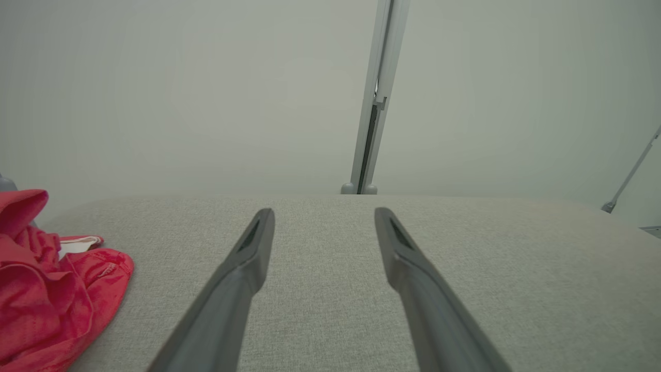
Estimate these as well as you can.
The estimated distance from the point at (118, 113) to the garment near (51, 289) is 0.62 meters.
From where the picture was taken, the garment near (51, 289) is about 0.17 meters away.
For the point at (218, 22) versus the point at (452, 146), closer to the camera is the point at (218, 22).
